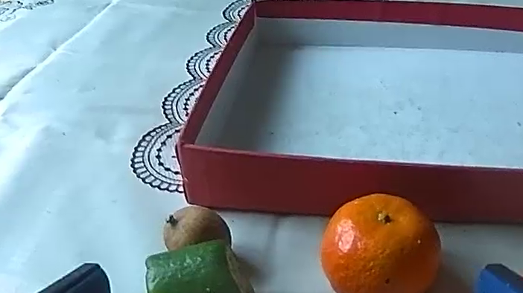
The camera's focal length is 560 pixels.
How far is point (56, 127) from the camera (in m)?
0.314
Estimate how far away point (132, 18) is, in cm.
46.1
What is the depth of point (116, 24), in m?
0.453
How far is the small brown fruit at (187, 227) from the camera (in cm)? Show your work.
True span ≈ 2.5 cm
Edge pixels: (163, 229), (226, 225)
Span in pixels = √((226 - 163)² + (229 - 225)²) = 63 px
Distance from the camera = focal length × true span / span in pixels = 560 × 2.5 / 63 = 22.2 cm
